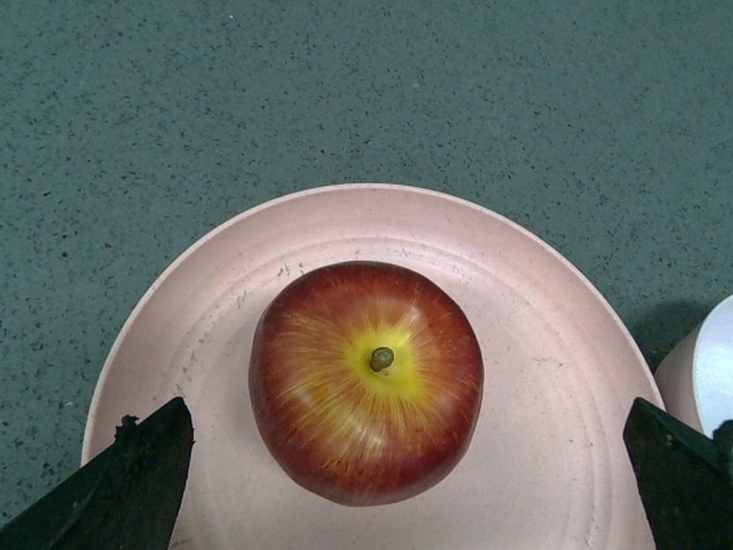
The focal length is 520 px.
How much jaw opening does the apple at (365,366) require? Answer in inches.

2.8

